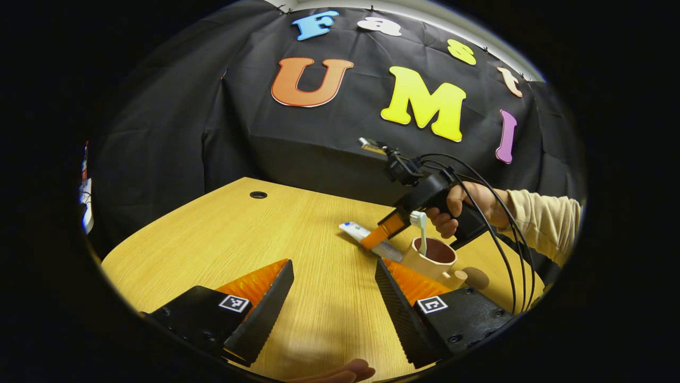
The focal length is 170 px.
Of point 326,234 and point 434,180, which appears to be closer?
point 434,180

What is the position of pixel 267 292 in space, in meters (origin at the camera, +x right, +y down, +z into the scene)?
(-0.046, 0.070, 0.086)

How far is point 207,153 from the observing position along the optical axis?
1.669ft

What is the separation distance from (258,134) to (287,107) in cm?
14.8

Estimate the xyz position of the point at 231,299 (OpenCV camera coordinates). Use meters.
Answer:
(-0.059, 0.065, 0.063)

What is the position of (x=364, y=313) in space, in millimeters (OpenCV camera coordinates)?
(33, 170, 167)

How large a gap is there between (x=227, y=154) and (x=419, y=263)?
71.0 cm

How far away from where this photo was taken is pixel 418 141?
532 millimetres

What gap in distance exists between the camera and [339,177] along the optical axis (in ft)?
1.906

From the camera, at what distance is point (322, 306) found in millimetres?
170

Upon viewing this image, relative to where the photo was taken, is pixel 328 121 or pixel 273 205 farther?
pixel 328 121

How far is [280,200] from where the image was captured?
45.9 cm

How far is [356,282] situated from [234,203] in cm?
34.5

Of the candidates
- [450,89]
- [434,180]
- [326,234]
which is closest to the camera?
[434,180]

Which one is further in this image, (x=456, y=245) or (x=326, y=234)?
(x=326, y=234)

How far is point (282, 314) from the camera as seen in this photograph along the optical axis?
143 millimetres

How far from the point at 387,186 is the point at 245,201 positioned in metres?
0.461

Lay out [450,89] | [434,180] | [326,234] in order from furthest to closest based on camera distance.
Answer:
[450,89]
[326,234]
[434,180]

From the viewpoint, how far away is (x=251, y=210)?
1.171 ft

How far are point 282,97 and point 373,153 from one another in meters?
0.404

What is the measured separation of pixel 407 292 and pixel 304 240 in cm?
24.6

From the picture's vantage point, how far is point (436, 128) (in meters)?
0.511
